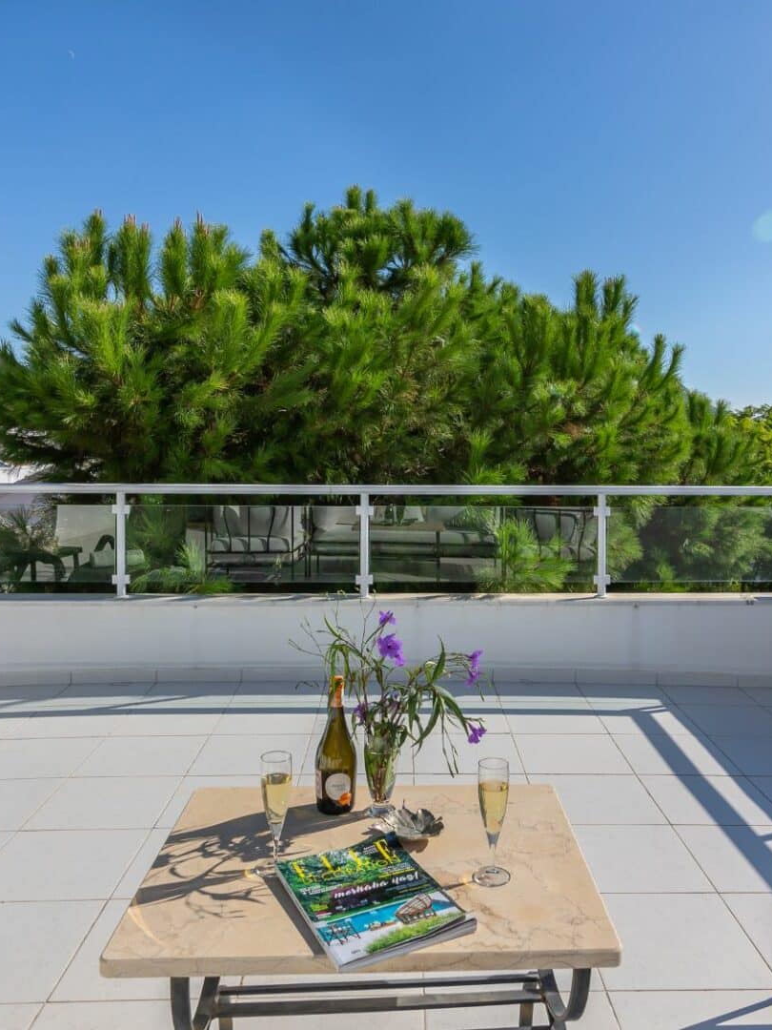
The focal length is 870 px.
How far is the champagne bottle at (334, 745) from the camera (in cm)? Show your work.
Edge pixels: (336, 675), (335, 816)
Real size ≈ 30.1 cm
Size in the image = sqrt((336 - 335)^2 + (816 - 675)^2) = 141 px
Depth = focal length * real size / size in the image = 870 * 30.1 / 141 = 185.7 cm
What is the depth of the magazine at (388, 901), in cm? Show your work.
Edge pixels: (276, 863), (475, 927)
Real size ≈ 35.7 cm
Size in the image = sqrt((475 - 276)^2 + (927 - 863)^2) = 209 px
Depth = focal length * real size / size in the image = 870 * 35.7 / 209 = 148.6 cm
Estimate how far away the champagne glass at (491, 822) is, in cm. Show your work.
Edge pixels: (492, 757), (492, 887)
Real size ≈ 24.6 cm
Size in the image = 887 - 757 = 130 px
Depth = focal length * real size / size in the image = 870 * 24.6 / 130 = 164.6 cm
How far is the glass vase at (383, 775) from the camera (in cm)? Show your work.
Edge pixels: (381, 734), (381, 816)
Real size ≈ 17.3 cm
Size in the image = 816 - 734 = 82 px
Depth = focal length * real size / size in the image = 870 * 17.3 / 82 = 183.5 cm
